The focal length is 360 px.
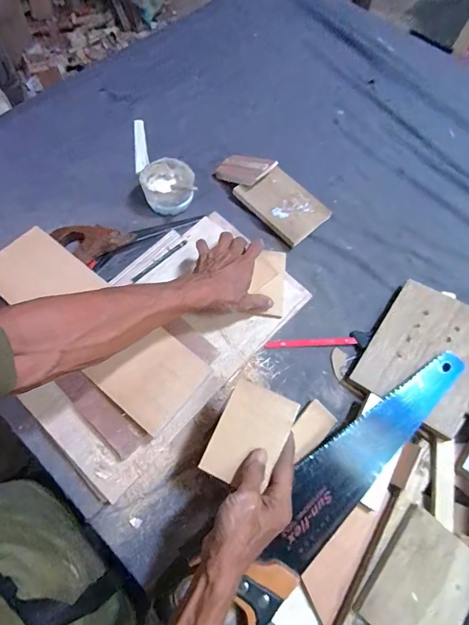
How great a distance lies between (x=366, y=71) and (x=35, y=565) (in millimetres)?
1085

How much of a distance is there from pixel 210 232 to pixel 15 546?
495mm

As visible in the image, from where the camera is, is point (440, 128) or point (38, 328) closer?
point (38, 328)

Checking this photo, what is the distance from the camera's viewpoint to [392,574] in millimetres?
429

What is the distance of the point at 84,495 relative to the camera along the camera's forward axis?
49.2 cm

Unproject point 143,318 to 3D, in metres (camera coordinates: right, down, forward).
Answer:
(-0.096, 0.006, 0.380)

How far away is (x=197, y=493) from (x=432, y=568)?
0.975 feet

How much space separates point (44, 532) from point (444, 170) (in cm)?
94.0

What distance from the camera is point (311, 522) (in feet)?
1.498

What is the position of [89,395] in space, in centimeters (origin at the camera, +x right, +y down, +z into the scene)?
(-19.4, 11.1, 47.9)

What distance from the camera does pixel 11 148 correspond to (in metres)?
0.739

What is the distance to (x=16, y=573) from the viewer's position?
34.8cm

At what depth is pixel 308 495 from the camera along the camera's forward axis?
46.7cm

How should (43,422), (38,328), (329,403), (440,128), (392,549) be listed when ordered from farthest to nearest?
(440,128) → (329,403) → (43,422) → (392,549) → (38,328)

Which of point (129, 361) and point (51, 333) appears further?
point (129, 361)

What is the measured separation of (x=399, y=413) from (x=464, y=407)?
0.097 metres

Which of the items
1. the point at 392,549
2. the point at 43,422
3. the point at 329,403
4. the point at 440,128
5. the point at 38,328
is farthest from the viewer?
the point at 440,128

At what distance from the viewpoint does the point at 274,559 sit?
444 millimetres

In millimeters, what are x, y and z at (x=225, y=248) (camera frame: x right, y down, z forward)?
(-13, -92, 515)

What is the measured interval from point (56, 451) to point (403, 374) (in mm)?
506

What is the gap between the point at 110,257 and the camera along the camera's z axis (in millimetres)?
611

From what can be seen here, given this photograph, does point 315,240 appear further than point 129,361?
Yes

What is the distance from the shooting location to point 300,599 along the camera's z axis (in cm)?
45.9
